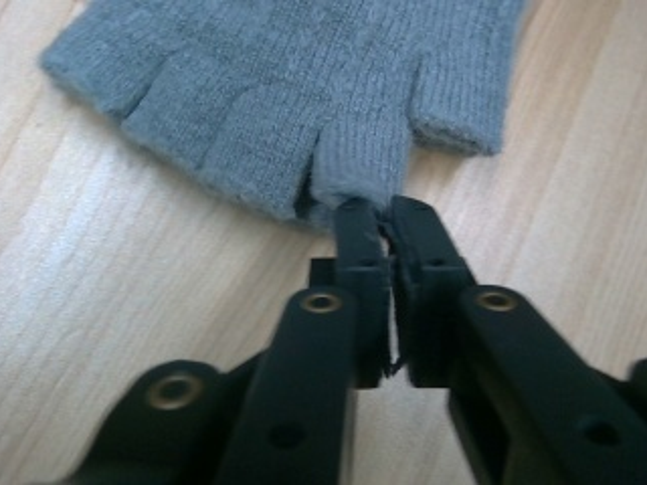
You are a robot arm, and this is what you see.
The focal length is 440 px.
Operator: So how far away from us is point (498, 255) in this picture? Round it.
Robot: 13 centimetres or so.
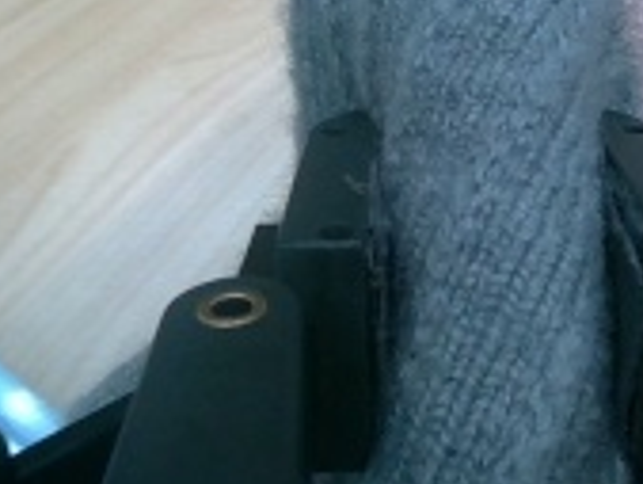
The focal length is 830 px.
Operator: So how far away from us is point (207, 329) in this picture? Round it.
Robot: 8 centimetres or so.
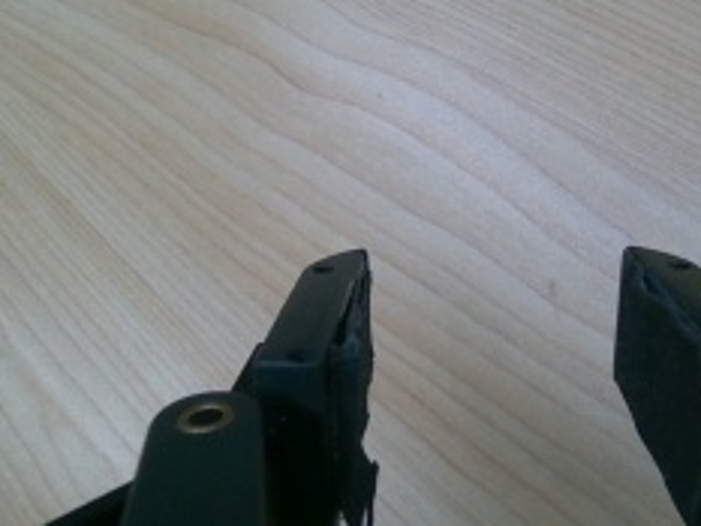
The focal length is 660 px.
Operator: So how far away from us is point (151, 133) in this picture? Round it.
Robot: 20 centimetres or so.
